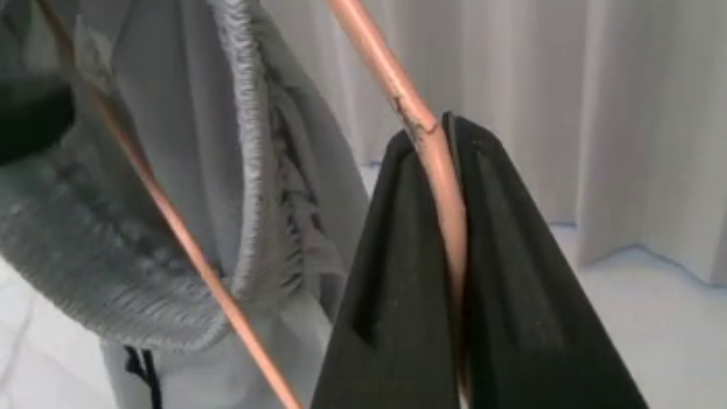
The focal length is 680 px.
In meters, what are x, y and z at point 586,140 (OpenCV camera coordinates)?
(0.418, -0.122, 1.244)

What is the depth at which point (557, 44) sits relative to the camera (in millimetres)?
1210

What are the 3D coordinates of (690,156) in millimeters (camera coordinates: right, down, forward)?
(597, -87, 1203)

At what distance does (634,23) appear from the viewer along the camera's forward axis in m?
1.076

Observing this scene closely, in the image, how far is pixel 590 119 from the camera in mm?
1212

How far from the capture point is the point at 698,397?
1.175 metres

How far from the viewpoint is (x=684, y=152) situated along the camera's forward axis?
1.206 meters

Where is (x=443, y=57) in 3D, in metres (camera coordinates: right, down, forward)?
(0.166, -0.310, 1.386)

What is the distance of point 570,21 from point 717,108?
0.952 feet

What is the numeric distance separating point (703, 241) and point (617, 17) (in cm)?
49.7

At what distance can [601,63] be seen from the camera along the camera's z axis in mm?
1130

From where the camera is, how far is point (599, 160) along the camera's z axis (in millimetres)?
1259

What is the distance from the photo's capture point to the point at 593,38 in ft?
3.706

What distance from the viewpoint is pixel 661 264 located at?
1394 millimetres
